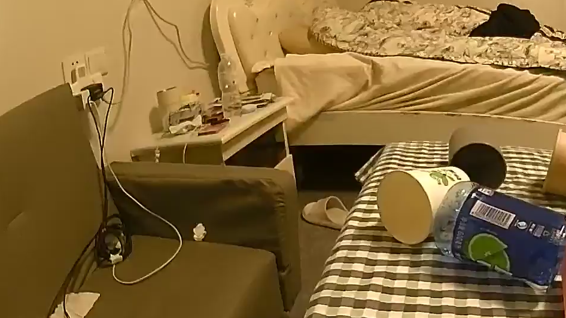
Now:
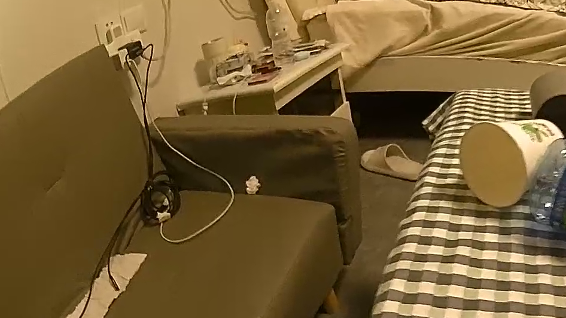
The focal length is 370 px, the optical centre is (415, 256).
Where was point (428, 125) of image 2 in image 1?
[359, 177]
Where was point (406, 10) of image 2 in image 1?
[348, 66]
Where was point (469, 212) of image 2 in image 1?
[384, 249]
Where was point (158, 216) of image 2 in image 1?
[111, 258]
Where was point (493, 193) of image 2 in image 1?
[404, 232]
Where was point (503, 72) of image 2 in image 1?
[440, 125]
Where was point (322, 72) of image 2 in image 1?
[267, 125]
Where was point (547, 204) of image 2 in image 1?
[450, 239]
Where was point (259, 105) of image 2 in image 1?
[208, 155]
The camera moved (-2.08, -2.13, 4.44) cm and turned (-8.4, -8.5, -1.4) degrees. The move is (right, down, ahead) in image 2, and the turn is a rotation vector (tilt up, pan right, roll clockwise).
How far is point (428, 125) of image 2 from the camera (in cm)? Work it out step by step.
In image 1: (359, 177)
Lens distortion: too large to triangulate
Depth ≈ 57.1 cm
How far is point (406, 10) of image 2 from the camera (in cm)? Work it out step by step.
In image 1: (348, 66)
Lens distortion: too large to triangulate
Depth ≈ 110.4 cm
